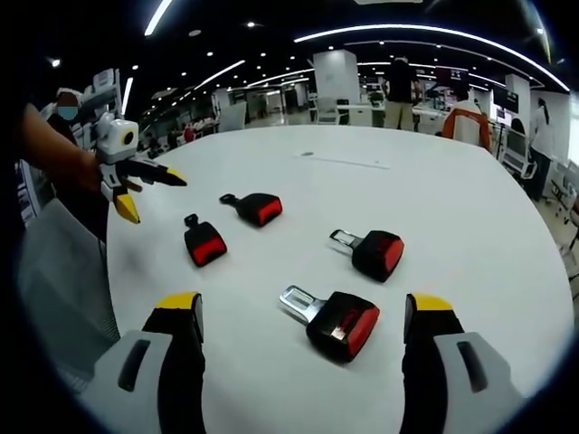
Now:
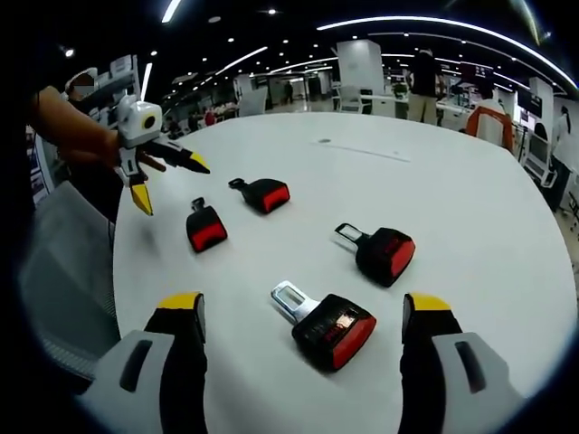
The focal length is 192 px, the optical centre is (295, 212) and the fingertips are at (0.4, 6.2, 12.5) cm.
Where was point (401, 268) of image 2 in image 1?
[393, 264]
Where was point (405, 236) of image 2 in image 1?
[394, 236]
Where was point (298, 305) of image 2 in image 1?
[306, 306]
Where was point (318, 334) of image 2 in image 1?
[331, 327]
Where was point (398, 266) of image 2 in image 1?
[391, 262]
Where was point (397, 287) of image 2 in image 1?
[391, 281]
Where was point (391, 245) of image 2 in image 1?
[382, 244]
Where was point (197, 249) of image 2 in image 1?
[199, 263]
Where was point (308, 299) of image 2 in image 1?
[315, 300]
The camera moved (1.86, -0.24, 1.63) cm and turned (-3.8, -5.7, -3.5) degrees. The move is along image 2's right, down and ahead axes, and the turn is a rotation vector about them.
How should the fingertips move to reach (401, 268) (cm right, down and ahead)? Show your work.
Same point in image 1: (393, 264)
Lens distortion: too large to triangulate
Estimated depth ≈ 15.4 cm
Right of the camera ≈ 9.9 cm
Down from the camera ≈ 5.3 cm
From the fingertips = (right, down, depth) - fingertips = (9.9, 5.3, 15.4) - (0.4, 6.2, 12.5) = (9.5, -0.9, 2.9) cm
Would closing now pinch that exact spot? no
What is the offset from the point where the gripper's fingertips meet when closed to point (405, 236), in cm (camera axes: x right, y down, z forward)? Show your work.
Same point in image 1: (394, 236)
Lens distortion: too large to triangulate
Estimated depth ≈ 16.3 cm
Right of the camera ≈ 10.7 cm
Down from the camera ≈ 2.3 cm
From the fingertips = (right, down, depth) - fingertips = (10.7, 2.3, 16.3) - (0.4, 6.2, 12.5) = (10.3, -3.9, 3.8) cm
Would closing now pinch that exact spot? no
